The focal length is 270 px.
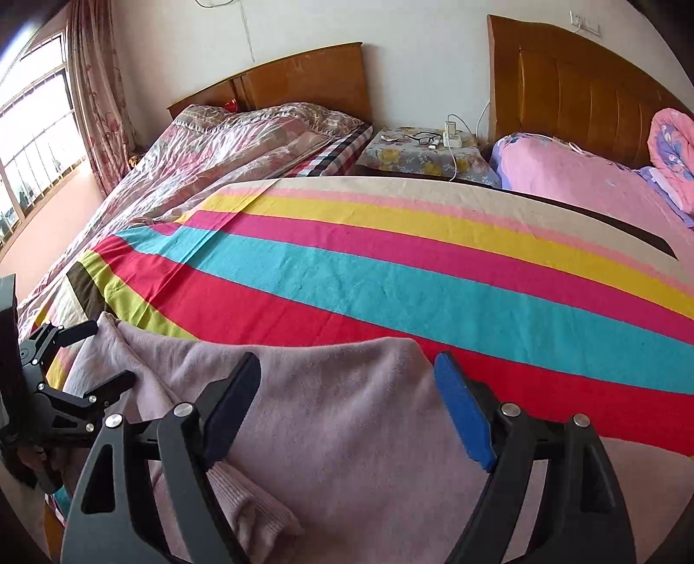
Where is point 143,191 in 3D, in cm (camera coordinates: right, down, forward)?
(-111.3, -51.4, 106.3)

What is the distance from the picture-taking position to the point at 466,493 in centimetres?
9.8

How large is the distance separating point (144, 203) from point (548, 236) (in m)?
1.395

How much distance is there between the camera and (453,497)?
0.098 metres

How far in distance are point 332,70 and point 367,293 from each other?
4.471 feet

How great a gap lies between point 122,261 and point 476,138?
1454mm

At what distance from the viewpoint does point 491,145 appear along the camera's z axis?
0.968 meters

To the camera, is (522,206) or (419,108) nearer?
(522,206)

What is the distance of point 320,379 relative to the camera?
148mm

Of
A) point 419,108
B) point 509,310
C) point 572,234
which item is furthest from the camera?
point 419,108

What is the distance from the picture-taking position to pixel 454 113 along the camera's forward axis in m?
1.047

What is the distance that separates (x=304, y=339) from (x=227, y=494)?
123mm

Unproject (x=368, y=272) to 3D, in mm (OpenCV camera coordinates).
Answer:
(17, -13, 228)

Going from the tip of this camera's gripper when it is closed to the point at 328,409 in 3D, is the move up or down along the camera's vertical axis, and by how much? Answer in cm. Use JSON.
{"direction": "down", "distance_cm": 3.3}

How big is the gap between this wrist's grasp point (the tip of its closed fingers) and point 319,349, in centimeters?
3.3

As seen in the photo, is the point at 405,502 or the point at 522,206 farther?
the point at 522,206

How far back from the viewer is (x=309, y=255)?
0.255 meters

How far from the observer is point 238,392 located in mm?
89

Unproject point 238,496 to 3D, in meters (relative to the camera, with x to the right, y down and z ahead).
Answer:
(-0.053, 0.100, 0.090)

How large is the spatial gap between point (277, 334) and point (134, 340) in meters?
0.146

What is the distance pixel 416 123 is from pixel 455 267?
1281 mm

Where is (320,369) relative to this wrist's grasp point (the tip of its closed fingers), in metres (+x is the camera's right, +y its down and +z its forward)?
(-0.018, 0.012, 0.021)

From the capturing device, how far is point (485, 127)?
1.036 metres

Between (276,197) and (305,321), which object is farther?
(276,197)

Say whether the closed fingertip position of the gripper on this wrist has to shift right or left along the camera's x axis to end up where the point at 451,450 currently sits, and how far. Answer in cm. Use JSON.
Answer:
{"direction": "right", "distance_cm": 5.3}

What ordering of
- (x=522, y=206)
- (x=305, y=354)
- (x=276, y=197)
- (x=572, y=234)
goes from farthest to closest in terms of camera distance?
(x=276, y=197), (x=522, y=206), (x=572, y=234), (x=305, y=354)

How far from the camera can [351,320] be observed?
7.80 inches
